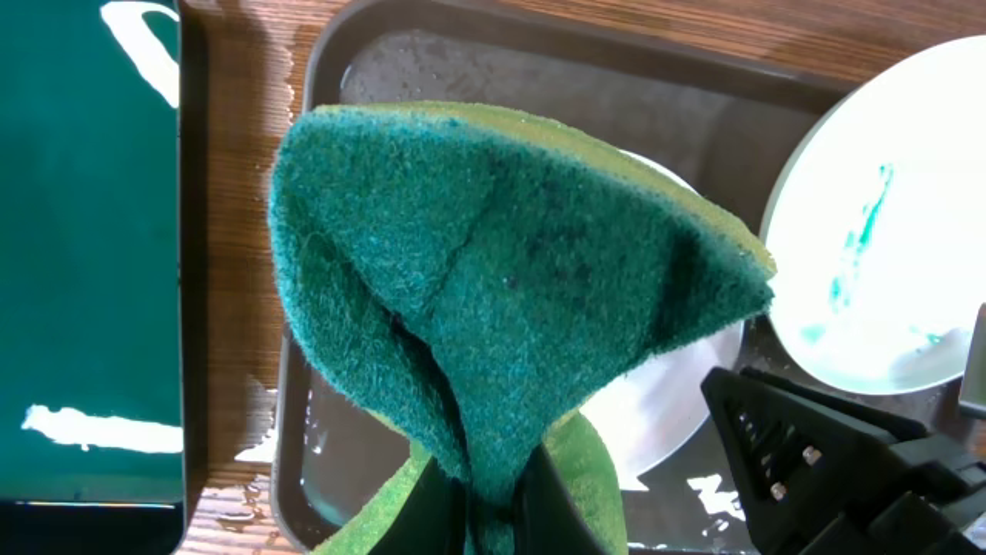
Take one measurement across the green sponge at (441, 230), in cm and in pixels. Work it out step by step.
Real size ≈ 5.8 cm
Opposite edges: (298, 120), (625, 372)
Size in pixels = √((625 - 298)² + (372 - 120)²) = 413 px
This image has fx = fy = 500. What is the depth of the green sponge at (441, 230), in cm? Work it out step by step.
Depth = focal length · real size / size in pixels = 500 · 5.8 / 413 = 7.0 cm
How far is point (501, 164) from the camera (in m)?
0.065
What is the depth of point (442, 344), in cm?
7.6
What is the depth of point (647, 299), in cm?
7.1
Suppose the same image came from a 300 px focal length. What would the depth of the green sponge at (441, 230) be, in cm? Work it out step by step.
Depth = focal length · real size / size in pixels = 300 · 5.8 / 413 = 4.2 cm
